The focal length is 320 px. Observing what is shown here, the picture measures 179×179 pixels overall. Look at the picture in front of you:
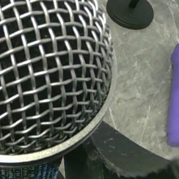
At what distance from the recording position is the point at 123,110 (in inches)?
24.72

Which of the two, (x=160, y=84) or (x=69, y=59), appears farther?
(x=160, y=84)

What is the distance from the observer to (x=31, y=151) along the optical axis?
7.8 centimetres

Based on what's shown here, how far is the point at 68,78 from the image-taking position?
73 mm

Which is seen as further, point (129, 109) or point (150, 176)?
point (129, 109)

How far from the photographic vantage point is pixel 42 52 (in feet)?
0.227

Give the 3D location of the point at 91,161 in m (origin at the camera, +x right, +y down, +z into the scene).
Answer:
(0.000, 0.016, 0.074)

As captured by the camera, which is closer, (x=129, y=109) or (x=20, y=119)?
(x=20, y=119)

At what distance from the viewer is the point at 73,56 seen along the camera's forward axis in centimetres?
7.3

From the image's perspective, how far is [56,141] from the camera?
8.0 centimetres

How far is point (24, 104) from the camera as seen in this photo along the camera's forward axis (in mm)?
70

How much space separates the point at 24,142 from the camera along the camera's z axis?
0.247ft

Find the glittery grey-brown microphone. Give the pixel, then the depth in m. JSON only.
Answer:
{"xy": [12, 56], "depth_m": 0.067}

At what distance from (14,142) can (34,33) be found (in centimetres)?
2.6

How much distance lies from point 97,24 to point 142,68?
625 mm

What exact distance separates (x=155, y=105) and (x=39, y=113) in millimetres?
597

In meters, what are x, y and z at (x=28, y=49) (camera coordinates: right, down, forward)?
(-0.014, -0.009, 0.068)
